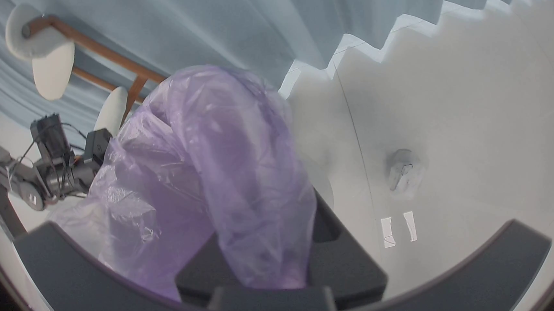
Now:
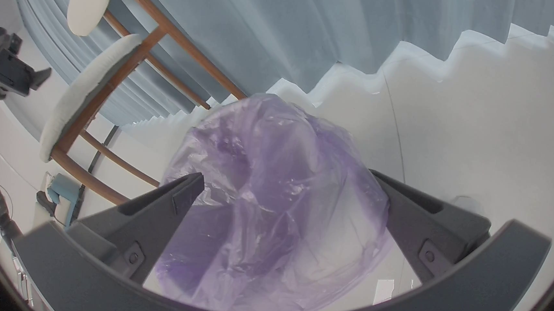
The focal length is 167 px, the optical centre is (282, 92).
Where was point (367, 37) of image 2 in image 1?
[314, 44]
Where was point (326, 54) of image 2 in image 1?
[285, 58]
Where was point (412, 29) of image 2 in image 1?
[351, 22]
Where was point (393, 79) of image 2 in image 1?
[341, 67]
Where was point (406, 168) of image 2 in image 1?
[358, 135]
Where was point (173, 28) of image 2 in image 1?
[150, 72]
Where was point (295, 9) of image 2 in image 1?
[252, 34]
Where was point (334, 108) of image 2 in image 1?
[299, 99]
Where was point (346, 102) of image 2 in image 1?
[307, 93]
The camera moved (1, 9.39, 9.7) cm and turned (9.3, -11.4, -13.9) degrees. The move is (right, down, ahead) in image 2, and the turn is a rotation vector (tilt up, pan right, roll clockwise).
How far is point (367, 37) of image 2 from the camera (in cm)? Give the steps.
In image 1: (314, 44)
Lens distortion: too large to triangulate
Depth by eye ≈ 32.3 cm
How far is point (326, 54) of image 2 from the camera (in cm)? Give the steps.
In image 1: (285, 58)
Lens distortion: small
With the camera's turn undone = (285, 58) rotated by (-9.3, 11.4, 13.9) degrees = (323, 91)
Disparity in y = 91 − 54 = 37 px
Pixels from centre = 91 − 92 = -1 px
Depth = (focal length × move down − pixels from centre × move ahead) ÷ disparity = (167 × 9.39 − (-1) × 9.7) ÷ 37 = (1568.13 − (-9.7)) ÷ 37 = 1577.83 ÷ 37 = 42.6 cm
